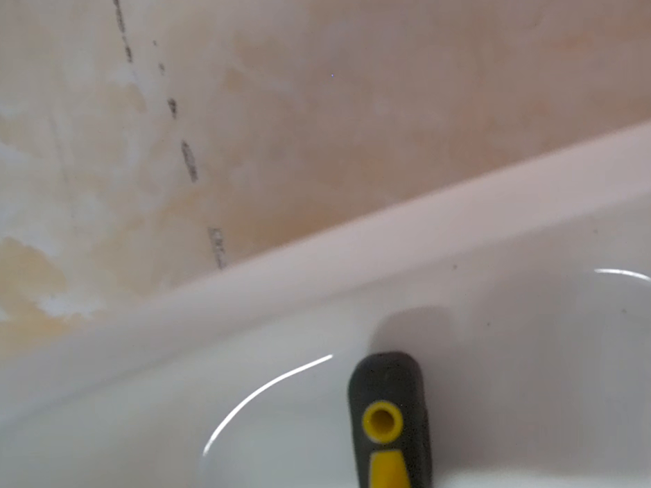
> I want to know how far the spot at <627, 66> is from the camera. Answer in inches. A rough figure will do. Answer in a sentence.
Looking through the camera, the spot at <627, 66> is about 4 in away.
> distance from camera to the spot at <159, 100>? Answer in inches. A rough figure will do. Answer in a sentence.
The distance between the lens and the spot at <159, 100> is 5 in.
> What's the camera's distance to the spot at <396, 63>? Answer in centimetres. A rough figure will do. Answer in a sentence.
The camera is separated from the spot at <396, 63> by 11 cm.
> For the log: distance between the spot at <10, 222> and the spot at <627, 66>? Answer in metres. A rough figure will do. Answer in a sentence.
In the real scene, the spot at <10, 222> and the spot at <627, 66> are separated by 0.15 m, point to point.
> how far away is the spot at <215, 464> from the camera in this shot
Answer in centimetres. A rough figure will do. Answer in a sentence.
The distance between the lens and the spot at <215, 464> is 12 cm.
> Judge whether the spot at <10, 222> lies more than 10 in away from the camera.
No
